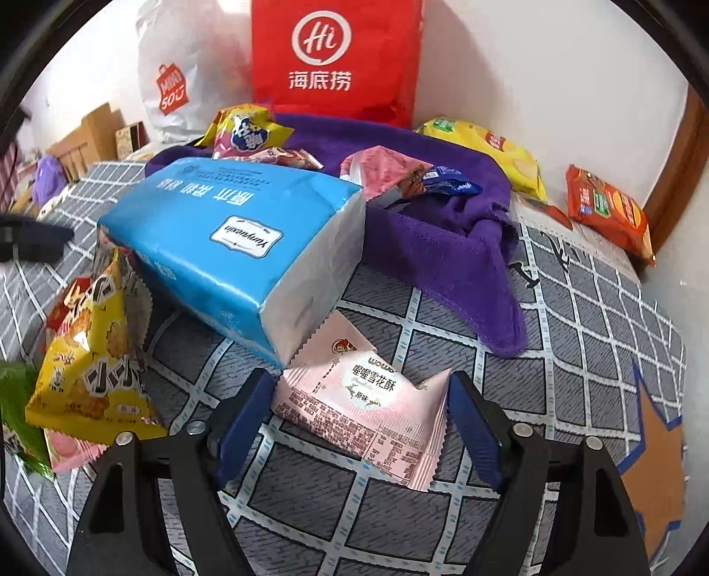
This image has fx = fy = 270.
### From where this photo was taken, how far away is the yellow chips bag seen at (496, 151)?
Roughly 27.7 centimetres.

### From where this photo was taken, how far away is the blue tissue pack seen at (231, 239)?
Roughly 9.2 centimetres.

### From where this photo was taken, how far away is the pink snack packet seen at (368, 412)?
Roughly 10.3 centimetres.

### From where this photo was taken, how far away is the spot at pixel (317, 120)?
Roughly 30.1 centimetres.

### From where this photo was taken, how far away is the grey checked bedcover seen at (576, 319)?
Roughly 15.3 centimetres.

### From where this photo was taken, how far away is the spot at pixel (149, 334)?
Roughly 12.3 centimetres.

